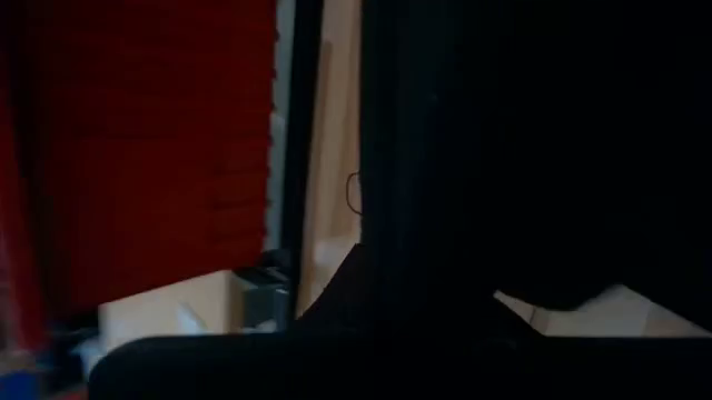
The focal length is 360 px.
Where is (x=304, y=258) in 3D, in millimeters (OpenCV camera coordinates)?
(-61, 62, 406)

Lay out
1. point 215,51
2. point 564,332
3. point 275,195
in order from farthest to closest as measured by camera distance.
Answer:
point 275,195 → point 215,51 → point 564,332

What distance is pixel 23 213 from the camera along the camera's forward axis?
0.720 feet

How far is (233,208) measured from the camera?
351 millimetres

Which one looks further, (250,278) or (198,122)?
(250,278)

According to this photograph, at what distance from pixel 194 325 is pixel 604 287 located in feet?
1.920

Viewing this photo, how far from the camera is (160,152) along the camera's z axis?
28.3 centimetres

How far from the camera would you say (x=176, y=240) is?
315mm

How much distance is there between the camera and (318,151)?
1.200 ft

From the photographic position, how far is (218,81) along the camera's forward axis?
30.3 centimetres

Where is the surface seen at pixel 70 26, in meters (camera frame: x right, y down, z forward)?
(-0.178, -0.110, 0.220)

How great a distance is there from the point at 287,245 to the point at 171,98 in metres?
0.191

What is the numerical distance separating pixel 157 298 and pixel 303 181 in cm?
50.4

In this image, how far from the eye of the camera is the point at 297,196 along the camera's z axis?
39.1 centimetres

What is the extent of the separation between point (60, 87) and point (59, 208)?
0.080 metres

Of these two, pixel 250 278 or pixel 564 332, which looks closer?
pixel 564 332

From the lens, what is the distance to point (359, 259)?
9.4cm

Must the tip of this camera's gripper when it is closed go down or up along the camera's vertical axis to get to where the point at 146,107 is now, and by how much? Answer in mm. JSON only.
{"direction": "up", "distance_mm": 91}

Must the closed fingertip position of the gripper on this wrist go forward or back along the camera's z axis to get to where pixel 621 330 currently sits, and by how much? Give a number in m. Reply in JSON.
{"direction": "forward", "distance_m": 0.095}

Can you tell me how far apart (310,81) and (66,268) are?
0.832 ft

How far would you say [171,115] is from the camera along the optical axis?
28.2cm

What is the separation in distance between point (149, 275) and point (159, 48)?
0.182 m

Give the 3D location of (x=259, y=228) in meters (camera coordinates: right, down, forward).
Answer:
(-0.105, 0.026, 0.383)

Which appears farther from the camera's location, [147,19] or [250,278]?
[250,278]

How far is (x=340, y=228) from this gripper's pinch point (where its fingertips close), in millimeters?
249

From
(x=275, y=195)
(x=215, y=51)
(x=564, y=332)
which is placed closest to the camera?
(x=564, y=332)

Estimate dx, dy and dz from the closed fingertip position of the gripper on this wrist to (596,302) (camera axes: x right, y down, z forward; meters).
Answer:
(0.131, 0.040, 0.102)
